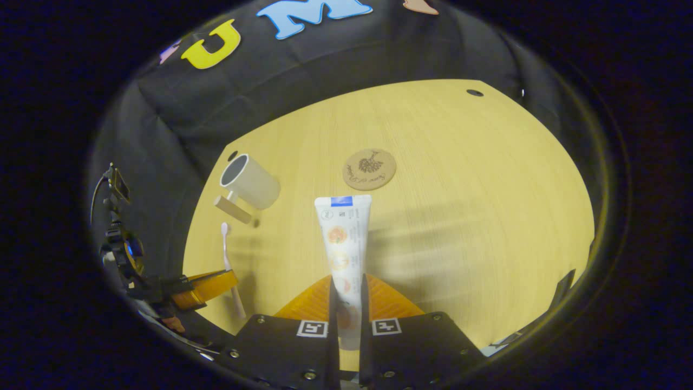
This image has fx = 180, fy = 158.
In this picture, how far from the camera is the spot at (397,226)? Use inches. Round it. -> 9 in.
What's the depth of the spot at (325,290) in this frame? Use inches. Round it. -> 4 in.
From where this photo was taken, how far away is the spot at (326,208)? Use inches. Round it. -> 4 in.
depth from camera for the spot at (452,264)
Use inches. Round it. -> 7 in.
Which is more close to camera, the spot at (288,306) or the spot at (293,180)? -> The spot at (288,306).
Please give distance of the spot at (397,226) from the spot at (326,208). Use inches. Round it. -> 6 in.
